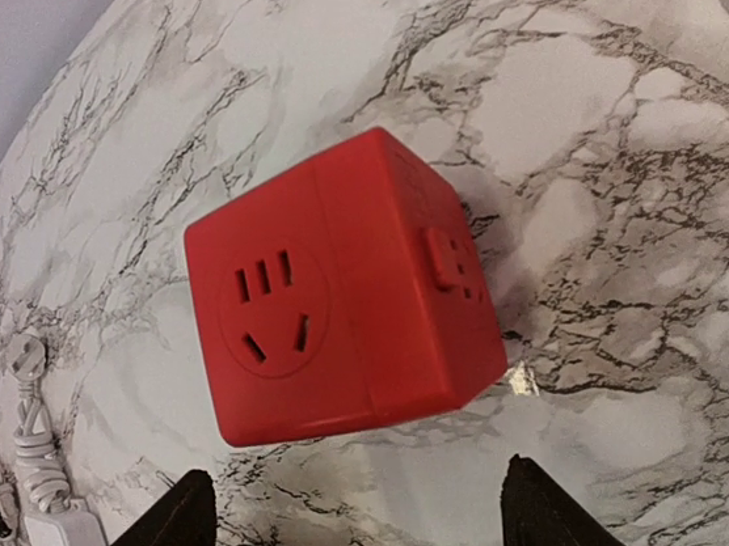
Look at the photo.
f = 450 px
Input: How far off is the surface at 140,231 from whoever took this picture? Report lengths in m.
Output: Somewhere near 0.214 m.
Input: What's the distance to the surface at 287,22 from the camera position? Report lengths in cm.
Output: I'd say 17.9 cm.
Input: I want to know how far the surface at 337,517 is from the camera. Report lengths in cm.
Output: The depth is 15.0 cm.
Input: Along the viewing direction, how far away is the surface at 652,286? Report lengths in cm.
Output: Estimated at 11.0 cm.
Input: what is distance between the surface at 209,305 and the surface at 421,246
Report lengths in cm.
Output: roughly 5.2 cm
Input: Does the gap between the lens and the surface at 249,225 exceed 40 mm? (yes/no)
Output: yes
